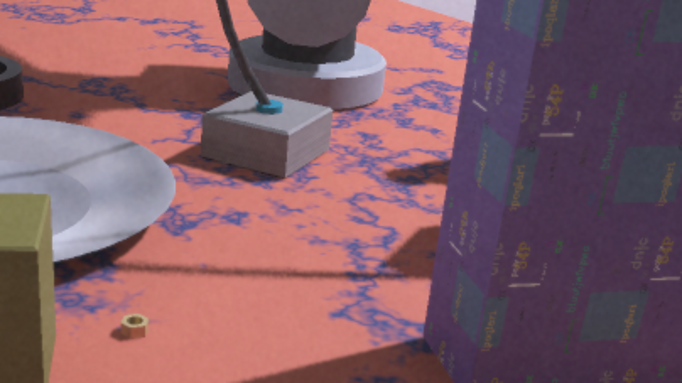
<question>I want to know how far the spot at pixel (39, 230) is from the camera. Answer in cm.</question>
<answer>roughly 40.9 centimeters</answer>
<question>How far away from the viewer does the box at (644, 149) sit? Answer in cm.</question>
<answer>roughly 43.2 centimeters</answer>
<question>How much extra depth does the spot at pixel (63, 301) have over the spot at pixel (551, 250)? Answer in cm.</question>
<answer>roughly 7.1 centimeters</answer>
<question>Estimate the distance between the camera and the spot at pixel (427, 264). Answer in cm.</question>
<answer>roughly 59.6 centimeters</answer>
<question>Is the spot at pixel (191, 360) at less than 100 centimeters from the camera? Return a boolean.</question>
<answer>true</answer>
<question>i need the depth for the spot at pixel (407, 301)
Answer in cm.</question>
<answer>roughly 54.9 centimeters</answer>
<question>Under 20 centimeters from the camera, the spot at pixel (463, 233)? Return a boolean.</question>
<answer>false</answer>
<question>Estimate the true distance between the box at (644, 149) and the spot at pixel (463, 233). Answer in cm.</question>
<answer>roughly 8.6 centimeters</answer>
